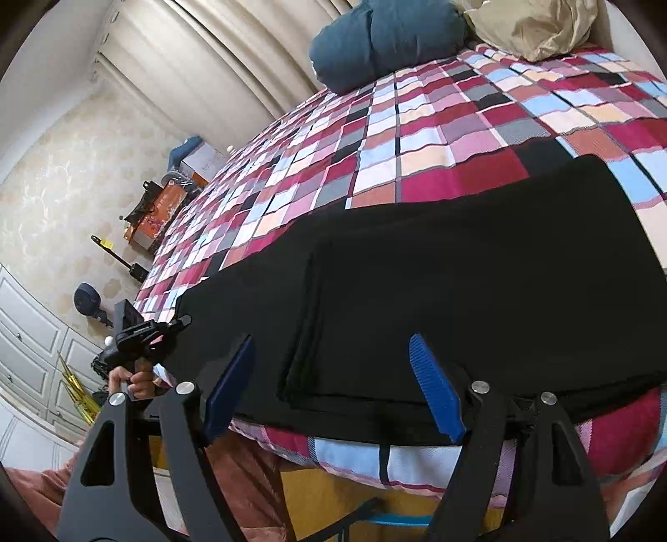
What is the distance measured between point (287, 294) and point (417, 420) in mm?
178

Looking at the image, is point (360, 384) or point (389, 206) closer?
point (360, 384)

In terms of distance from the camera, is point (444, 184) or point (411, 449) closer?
point (411, 449)

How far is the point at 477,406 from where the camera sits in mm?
63

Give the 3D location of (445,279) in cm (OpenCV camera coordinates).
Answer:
(7.9, 0.8, 16.9)

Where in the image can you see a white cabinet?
(29,341)

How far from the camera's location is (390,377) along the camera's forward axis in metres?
0.15

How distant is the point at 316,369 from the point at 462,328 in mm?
110

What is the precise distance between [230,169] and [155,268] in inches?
24.15

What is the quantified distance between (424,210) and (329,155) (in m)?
0.34

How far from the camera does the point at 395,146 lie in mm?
351

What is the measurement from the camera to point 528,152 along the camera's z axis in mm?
190

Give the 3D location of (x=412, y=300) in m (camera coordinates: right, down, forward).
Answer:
(0.056, 0.023, 0.175)

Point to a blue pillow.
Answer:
(384, 37)

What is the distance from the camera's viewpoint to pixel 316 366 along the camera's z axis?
0.18 metres

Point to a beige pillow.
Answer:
[537, 25]

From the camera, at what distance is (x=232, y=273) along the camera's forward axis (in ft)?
1.19

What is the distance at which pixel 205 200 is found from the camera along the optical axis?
41.93 inches

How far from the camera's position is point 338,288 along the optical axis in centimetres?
21.2

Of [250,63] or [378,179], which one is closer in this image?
[378,179]

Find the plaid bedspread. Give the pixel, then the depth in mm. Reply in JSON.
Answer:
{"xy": [417, 124], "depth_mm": 360}
